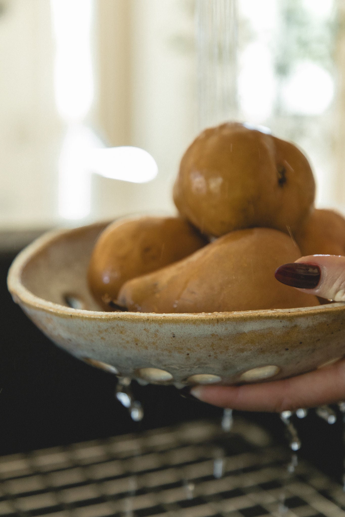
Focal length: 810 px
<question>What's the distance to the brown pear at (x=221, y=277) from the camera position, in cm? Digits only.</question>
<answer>41.6</answer>
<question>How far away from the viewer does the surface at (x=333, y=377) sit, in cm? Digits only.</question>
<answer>45.8</answer>
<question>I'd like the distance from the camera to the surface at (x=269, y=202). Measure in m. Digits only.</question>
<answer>0.438</answer>
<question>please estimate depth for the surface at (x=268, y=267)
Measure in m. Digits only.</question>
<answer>0.416</answer>
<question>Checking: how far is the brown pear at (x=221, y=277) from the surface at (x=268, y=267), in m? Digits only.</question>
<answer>0.025</answer>
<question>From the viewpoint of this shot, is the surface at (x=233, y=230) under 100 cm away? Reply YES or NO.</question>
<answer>YES</answer>
